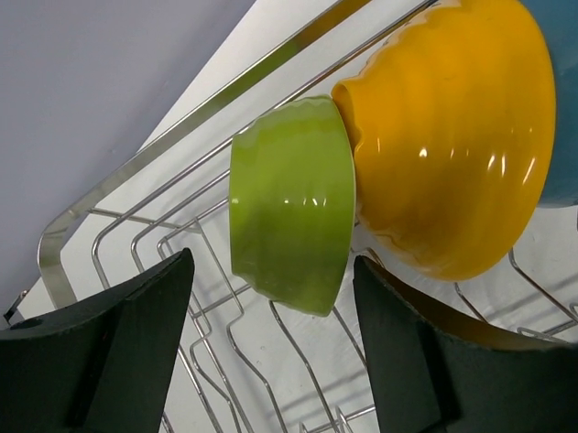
From the camera's point of view, which is nearer: the spot at pixel x=10, y=211 or the spot at pixel x=553, y=74? Answer: spot at pixel x=553, y=74
From the camera's point of view, which is nearer: the spot at pixel x=219, y=71 or the spot at pixel x=482, y=30? Answer: spot at pixel x=482, y=30
From the camera's point of view, which is nearer: the spot at pixel x=238, y=395 or the spot at pixel x=452, y=138? Answer: spot at pixel x=452, y=138
How far is the spot at pixel x=482, y=30 to the spot at pixel x=10, y=211 (cm)? No need to be exact. Answer: 34
Depth reading at the spot at pixel x=237, y=392 (cm)? No need to be exact. Answer: 28
How far is the spot at pixel x=553, y=74 to the spot at pixel x=219, y=71 (cm)? No need to be exact. Answer: 23
